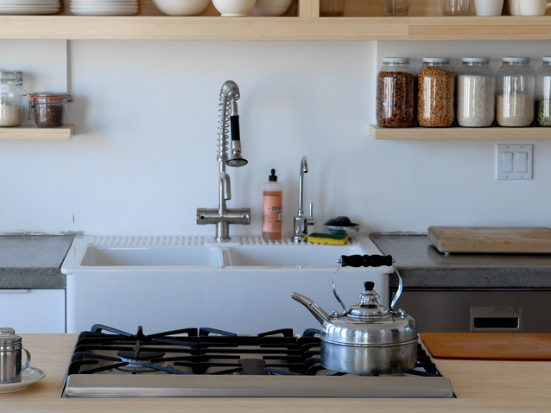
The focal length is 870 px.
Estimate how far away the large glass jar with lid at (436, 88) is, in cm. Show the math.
Edges: (436, 57), (436, 127)
True size ≈ 24.0 cm
Size in pixels = 127 - 57 = 70 px
Depth = focal length * true size / size in pixels = 870 * 24.0 / 70 = 298.3 cm
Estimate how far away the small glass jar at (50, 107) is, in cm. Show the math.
Edges: (29, 100), (72, 100)
True size ≈ 14.8 cm
Size in pixels = 72 - 29 = 43 px
Depth = focal length * true size / size in pixels = 870 * 14.8 / 43 = 299.4 cm
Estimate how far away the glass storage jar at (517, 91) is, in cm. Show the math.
Edges: (515, 56), (515, 126)
True size ≈ 24.3 cm
Size in pixels = 126 - 56 = 70 px
Depth = focal length * true size / size in pixels = 870 * 24.3 / 70 = 302.0 cm
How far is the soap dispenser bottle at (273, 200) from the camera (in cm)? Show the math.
Edges: (272, 168), (271, 240)
True size ≈ 25.5 cm
Size in pixels = sqrt((272 - 271)^2 + (240 - 168)^2) = 72 px
Depth = focal length * true size / size in pixels = 870 * 25.5 / 72 = 308.1 cm
